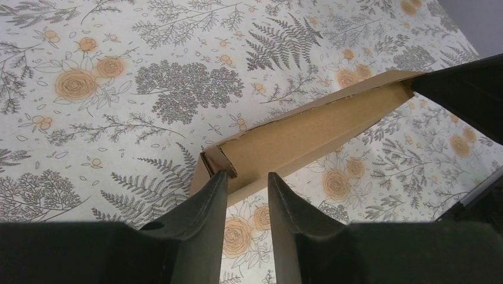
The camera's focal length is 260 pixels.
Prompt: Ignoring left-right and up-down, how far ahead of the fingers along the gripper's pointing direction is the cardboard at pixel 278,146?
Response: Approximately 2.6 cm

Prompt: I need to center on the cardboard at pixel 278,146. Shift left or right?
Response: Right

